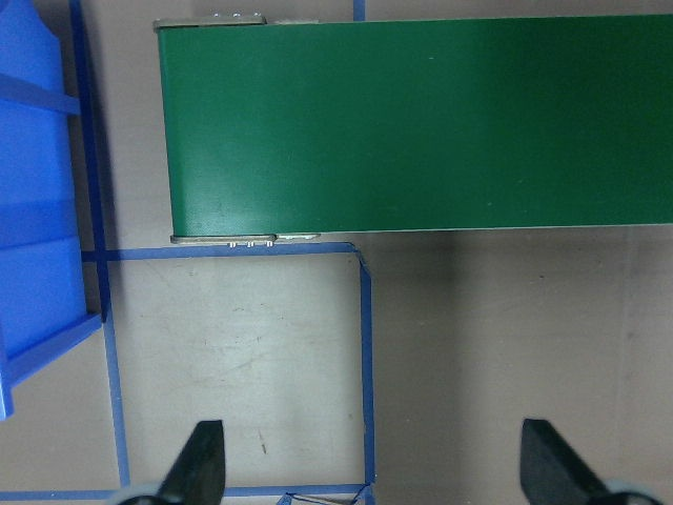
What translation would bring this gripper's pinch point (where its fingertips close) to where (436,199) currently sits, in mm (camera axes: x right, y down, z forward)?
(61, -99, 206)

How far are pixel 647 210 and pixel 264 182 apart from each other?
0.289m

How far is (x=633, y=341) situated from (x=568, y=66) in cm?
26.3

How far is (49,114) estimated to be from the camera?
391 millimetres

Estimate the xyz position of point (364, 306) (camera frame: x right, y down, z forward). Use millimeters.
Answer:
(23, 48, 450)

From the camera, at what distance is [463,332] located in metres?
0.454

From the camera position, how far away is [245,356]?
45.8 cm

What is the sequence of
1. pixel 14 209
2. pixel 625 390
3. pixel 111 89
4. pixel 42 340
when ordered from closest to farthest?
pixel 14 209, pixel 42 340, pixel 111 89, pixel 625 390

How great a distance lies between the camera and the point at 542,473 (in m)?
0.130

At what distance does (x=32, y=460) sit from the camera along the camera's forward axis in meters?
0.474

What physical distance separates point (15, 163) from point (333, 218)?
0.231 metres

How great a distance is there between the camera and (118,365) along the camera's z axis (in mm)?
459

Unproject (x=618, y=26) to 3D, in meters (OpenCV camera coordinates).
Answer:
(0.201, -0.163, 0.348)

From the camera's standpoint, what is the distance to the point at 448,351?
17.99 inches

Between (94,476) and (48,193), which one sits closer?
(48,193)

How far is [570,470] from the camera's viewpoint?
0.379 feet

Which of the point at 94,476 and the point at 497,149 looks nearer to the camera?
the point at 497,149

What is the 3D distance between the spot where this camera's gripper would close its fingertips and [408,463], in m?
0.350

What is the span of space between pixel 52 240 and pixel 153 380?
158mm

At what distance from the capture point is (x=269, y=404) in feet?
1.526

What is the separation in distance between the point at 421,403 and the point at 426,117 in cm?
26.5

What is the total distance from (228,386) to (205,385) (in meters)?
0.022

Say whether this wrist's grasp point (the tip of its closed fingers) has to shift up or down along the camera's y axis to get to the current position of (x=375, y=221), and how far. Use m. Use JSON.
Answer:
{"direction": "up", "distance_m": 0.082}

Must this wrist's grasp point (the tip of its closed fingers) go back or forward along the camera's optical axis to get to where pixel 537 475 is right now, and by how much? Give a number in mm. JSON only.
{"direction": "back", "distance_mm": 27}

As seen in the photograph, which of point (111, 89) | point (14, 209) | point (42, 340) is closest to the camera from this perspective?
point (14, 209)

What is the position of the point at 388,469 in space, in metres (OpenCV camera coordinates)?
(0.048, 0.210, 0.475)
